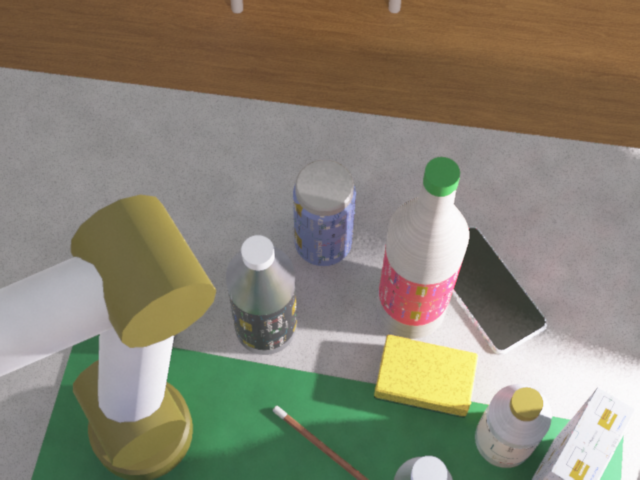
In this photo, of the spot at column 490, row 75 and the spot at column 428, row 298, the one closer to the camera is the spot at column 428, row 298.
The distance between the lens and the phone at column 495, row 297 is 113.0cm.
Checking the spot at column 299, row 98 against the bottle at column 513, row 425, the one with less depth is the bottle at column 513, row 425.
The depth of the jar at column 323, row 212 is 103.6cm.
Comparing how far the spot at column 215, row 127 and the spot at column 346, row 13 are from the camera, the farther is the spot at column 346, row 13.
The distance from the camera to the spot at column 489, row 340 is 110.9cm.
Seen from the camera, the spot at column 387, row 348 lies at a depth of 107.7cm.
